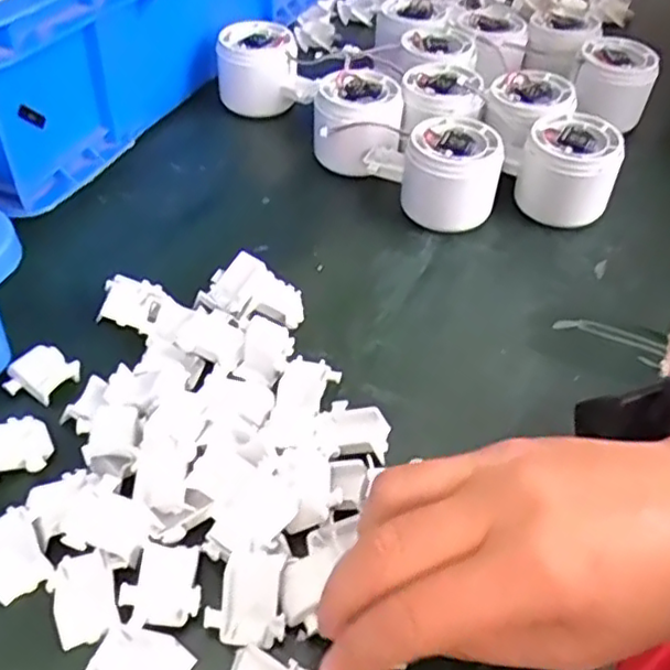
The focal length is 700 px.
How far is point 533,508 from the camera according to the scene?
0.22 meters

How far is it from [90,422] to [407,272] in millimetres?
196

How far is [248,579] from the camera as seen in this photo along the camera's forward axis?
0.27 meters

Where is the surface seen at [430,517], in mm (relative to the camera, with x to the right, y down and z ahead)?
(30, 58, 223)

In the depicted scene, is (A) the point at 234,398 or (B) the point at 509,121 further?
(B) the point at 509,121

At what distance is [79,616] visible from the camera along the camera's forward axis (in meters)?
0.26

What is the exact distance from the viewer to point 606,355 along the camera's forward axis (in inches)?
14.54

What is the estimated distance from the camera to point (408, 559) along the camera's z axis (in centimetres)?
21.7

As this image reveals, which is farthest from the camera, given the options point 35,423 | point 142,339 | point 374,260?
point 374,260

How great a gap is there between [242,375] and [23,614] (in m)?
0.14

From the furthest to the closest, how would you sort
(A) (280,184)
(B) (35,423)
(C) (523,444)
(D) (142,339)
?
(A) (280,184), (D) (142,339), (B) (35,423), (C) (523,444)

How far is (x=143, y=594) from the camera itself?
0.871 feet

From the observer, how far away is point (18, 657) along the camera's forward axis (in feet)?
0.84

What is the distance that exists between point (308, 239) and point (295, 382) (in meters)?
0.12

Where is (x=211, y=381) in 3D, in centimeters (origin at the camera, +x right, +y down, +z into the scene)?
(-5.8, 2.2, 32.7)

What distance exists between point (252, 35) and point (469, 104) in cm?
16.8

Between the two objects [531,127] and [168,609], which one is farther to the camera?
[531,127]

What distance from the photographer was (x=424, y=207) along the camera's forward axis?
0.43 meters

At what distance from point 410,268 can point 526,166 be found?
0.325ft

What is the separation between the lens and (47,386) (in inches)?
13.05

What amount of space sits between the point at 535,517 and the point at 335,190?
0.31 meters

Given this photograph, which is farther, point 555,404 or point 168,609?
point 555,404

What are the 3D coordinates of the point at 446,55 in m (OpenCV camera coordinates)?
(0.080, -0.199, 0.501)
